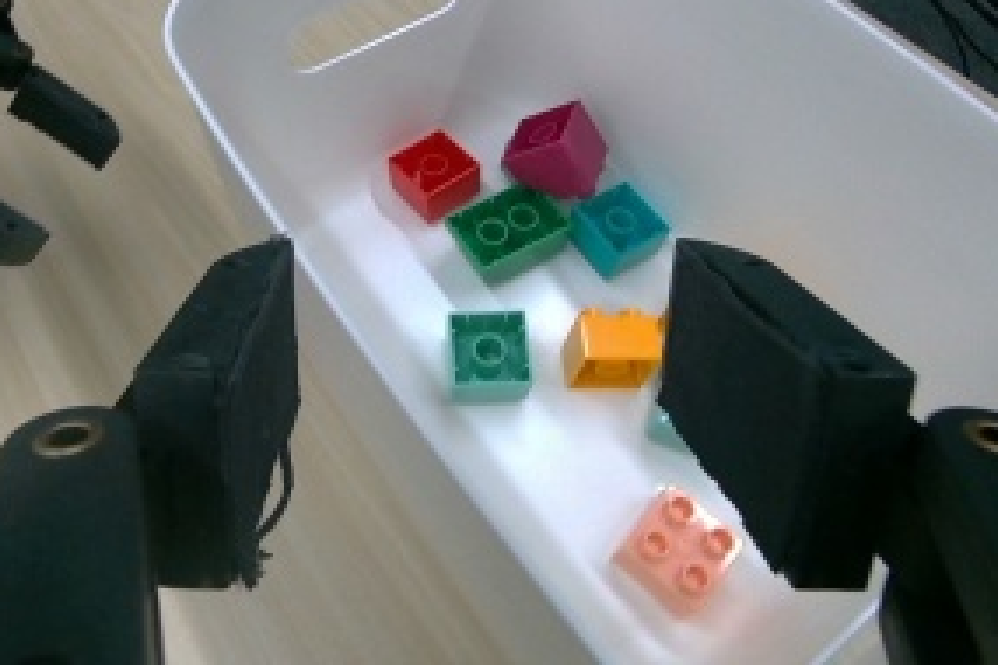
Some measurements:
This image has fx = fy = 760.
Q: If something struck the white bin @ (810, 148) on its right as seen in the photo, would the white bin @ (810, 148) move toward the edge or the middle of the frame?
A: the middle
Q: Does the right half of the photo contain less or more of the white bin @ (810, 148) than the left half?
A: more
